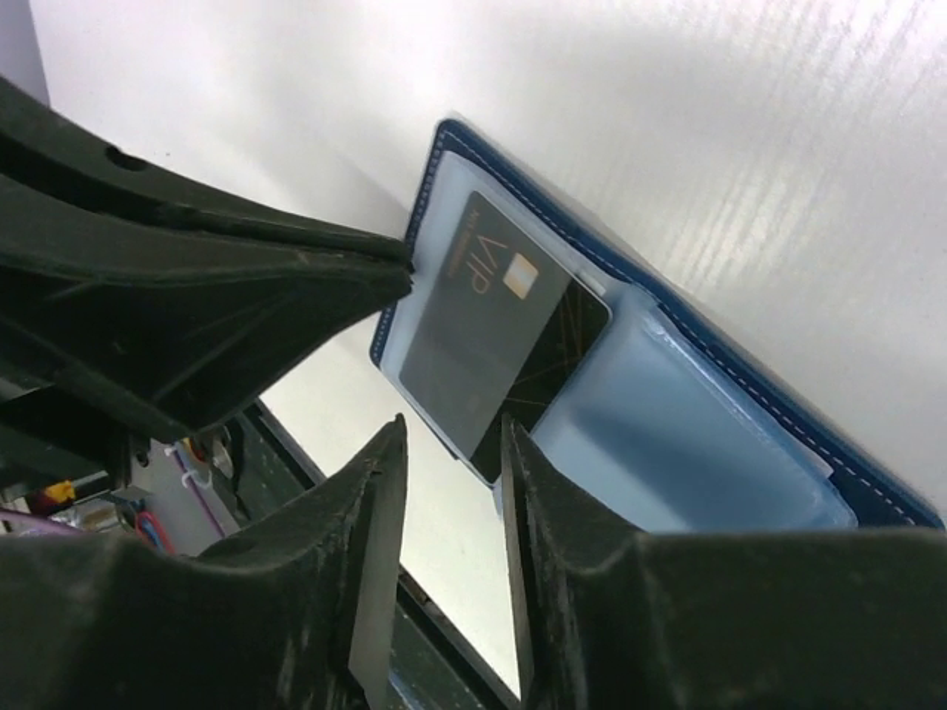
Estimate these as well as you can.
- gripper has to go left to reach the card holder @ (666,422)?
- No
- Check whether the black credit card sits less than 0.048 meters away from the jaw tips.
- Yes
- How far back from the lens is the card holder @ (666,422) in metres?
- 0.139 meters, roughly.
